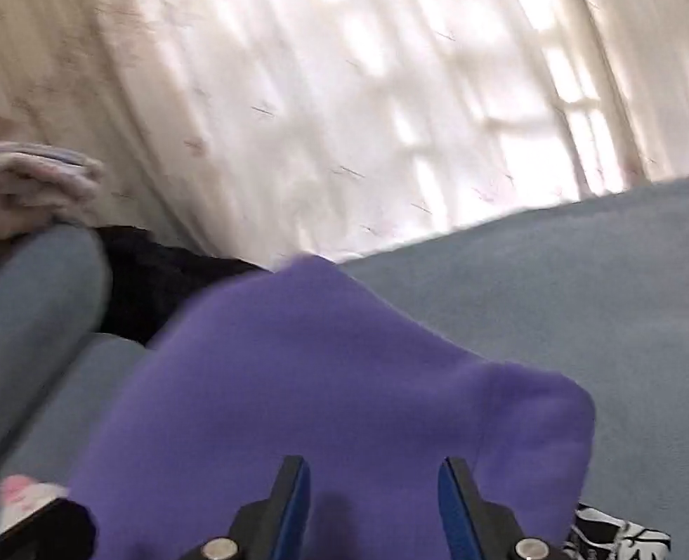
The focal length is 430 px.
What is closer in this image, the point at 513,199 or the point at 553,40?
the point at 553,40

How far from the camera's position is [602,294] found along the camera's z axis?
519mm

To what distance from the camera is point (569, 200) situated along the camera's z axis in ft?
2.825

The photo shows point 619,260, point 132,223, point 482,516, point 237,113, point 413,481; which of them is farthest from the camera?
point 132,223

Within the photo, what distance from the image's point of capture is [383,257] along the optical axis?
3.125 feet

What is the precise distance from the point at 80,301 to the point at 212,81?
58.8 cm

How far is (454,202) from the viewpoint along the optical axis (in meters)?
0.957

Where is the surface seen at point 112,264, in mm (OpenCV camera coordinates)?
(-524, -54, 879)

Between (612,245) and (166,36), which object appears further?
(166,36)

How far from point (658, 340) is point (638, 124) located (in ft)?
1.858

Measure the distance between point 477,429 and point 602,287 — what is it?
1.625 ft

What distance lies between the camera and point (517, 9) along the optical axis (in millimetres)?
695

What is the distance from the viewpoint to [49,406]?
58.8 centimetres

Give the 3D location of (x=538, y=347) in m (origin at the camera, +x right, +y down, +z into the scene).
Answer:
(0.240, 0.078, 0.491)

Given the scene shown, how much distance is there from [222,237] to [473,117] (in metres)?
0.695

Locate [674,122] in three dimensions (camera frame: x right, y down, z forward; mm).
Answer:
(676, -374, 671)

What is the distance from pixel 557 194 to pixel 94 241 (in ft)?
3.164

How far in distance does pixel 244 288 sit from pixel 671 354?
0.451m

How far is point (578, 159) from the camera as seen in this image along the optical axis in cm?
81.3

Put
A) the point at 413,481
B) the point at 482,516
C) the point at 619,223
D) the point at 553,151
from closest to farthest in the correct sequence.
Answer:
the point at 482,516, the point at 413,481, the point at 619,223, the point at 553,151

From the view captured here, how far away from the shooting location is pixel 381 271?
889 millimetres

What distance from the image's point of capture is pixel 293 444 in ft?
0.449

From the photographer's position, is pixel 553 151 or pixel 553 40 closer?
pixel 553 40
